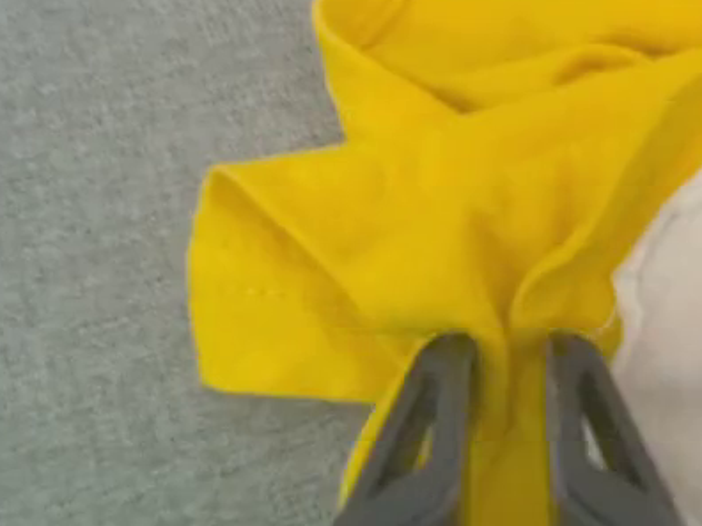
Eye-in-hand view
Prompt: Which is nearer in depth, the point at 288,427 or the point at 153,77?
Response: The point at 288,427.

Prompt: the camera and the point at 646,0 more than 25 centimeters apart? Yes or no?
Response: No.

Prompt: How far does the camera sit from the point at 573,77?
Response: 12.7 centimeters.

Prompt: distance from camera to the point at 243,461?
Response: 11.8 centimeters.

